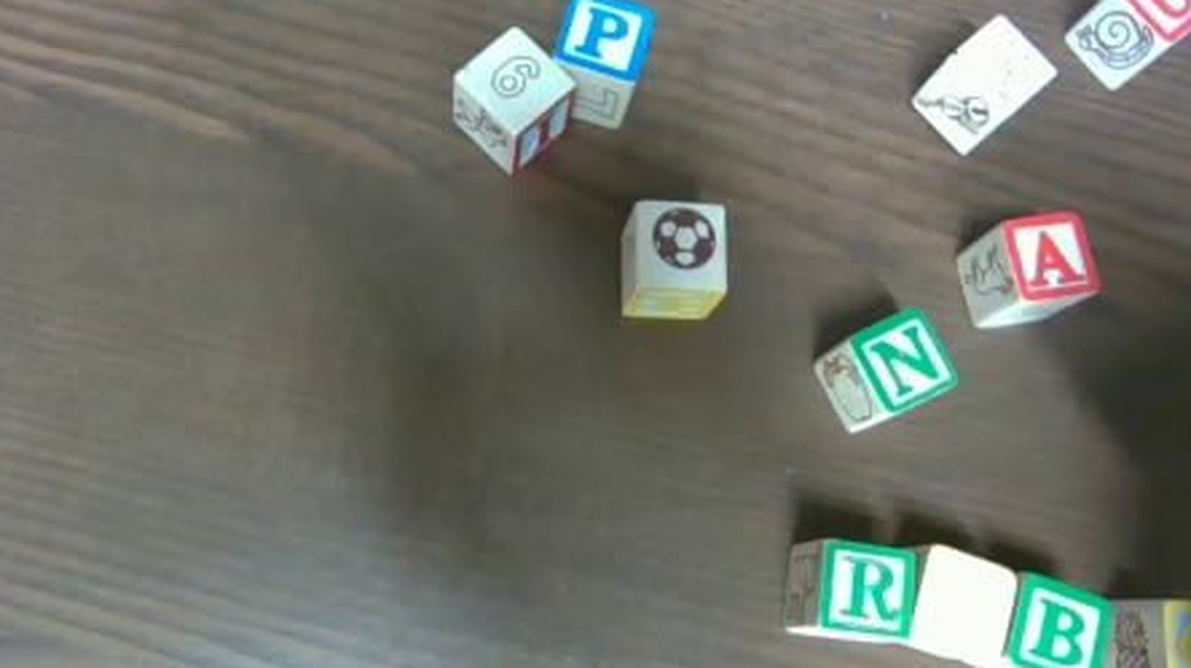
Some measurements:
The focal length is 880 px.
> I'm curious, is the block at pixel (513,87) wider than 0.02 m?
Yes
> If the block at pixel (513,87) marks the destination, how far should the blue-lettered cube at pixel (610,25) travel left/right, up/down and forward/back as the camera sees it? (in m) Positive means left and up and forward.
+0.033, -0.024, -0.007
